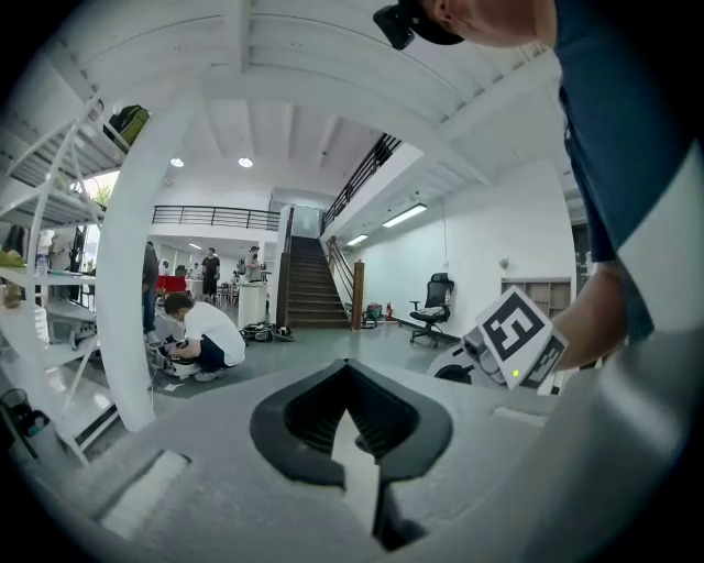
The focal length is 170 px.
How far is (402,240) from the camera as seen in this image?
3.863m

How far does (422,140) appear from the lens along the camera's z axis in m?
1.341

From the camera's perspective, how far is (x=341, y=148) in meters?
4.964

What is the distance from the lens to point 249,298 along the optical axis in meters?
2.202

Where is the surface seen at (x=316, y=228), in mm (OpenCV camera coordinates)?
(-1353, -2109, 6599)

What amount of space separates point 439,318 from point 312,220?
595.1cm

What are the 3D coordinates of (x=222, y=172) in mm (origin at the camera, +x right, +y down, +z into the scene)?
(-4998, -4254, 4947)

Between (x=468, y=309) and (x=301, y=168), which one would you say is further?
(x=301, y=168)

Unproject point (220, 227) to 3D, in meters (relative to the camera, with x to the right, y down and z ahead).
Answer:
(-4.925, -2.007, 5.290)

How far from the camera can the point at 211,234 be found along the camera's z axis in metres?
5.161

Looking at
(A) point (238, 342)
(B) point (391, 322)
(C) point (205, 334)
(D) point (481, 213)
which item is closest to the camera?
(C) point (205, 334)

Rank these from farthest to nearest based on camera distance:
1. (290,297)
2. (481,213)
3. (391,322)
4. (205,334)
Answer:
(391,322), (290,297), (481,213), (205,334)

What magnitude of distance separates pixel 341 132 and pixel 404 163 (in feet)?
13.206

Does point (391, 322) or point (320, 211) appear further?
point (320, 211)

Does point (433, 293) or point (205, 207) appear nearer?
point (433, 293)

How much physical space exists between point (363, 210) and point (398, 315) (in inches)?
98.83

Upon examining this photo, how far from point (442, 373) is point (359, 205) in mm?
3502

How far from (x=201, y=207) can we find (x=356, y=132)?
626.8 cm

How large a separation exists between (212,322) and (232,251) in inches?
237.87

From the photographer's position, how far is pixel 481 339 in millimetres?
150

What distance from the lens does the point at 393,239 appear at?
13.713 feet

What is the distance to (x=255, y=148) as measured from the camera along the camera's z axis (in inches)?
186.62

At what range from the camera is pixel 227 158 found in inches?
191.33
